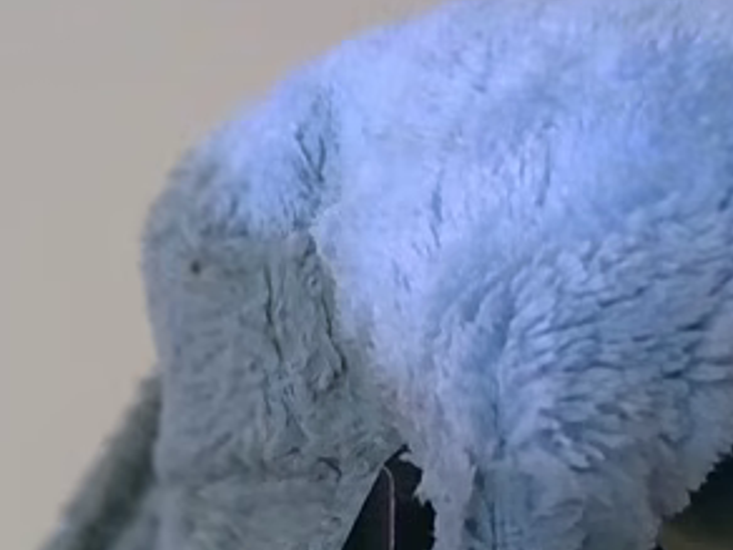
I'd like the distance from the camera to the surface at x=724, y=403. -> 9.2 centimeters
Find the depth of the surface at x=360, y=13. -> 24.2 centimeters
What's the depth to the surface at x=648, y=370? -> 9.0 centimeters
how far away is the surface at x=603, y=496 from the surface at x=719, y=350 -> 1.9 centimeters
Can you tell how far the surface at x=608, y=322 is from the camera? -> 9.2 centimeters
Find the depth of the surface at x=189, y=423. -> 13.4 centimeters
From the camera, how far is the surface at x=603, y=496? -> 8.5 centimeters
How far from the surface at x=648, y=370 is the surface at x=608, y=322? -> 0.6 centimeters
